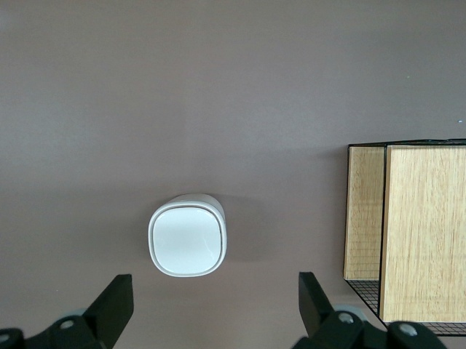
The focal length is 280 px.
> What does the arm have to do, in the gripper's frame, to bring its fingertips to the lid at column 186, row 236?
left by 7.6 cm, then down by 9.2 cm, then forward by 31.0 cm
